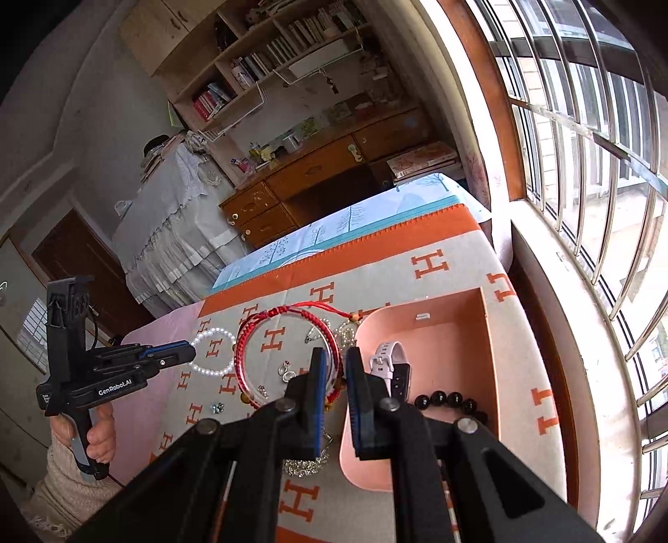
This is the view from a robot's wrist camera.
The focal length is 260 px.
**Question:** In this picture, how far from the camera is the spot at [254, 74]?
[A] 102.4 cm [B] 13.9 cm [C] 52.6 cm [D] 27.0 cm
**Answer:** [A]

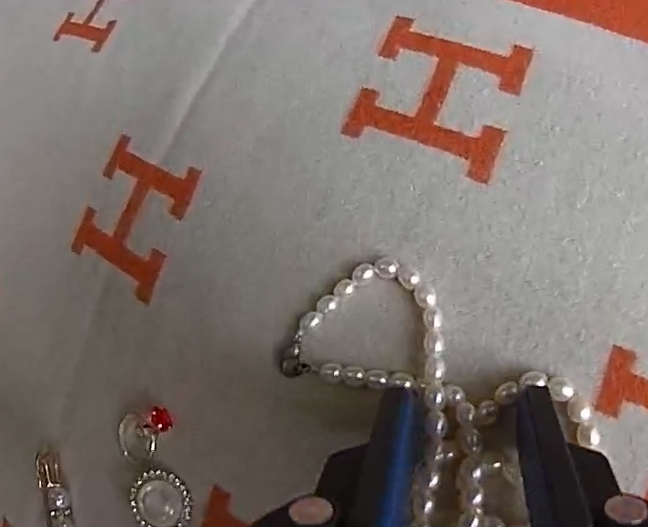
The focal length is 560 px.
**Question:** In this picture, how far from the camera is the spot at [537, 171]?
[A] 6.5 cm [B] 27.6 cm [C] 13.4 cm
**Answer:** [C]

